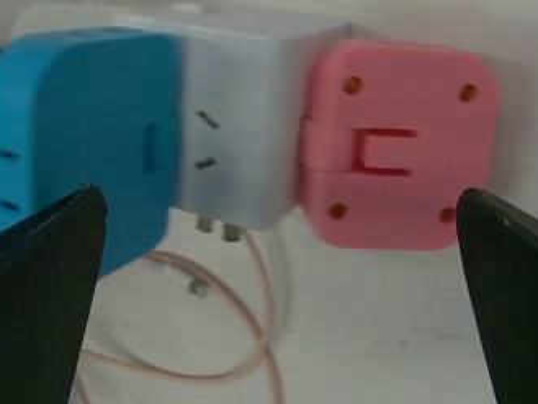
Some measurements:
If something struck the pink charger on its right as seen in the photo, would the pink charger move toward the middle or the edge of the frame?
the middle

The arm nudges the white plastic cube socket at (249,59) directly toward the pink charger. In which image direction does the white plastic cube socket move, right or left?
right

Turn the image upside down: which of the pink charger or the white plastic cube socket would now appear higher?
the pink charger

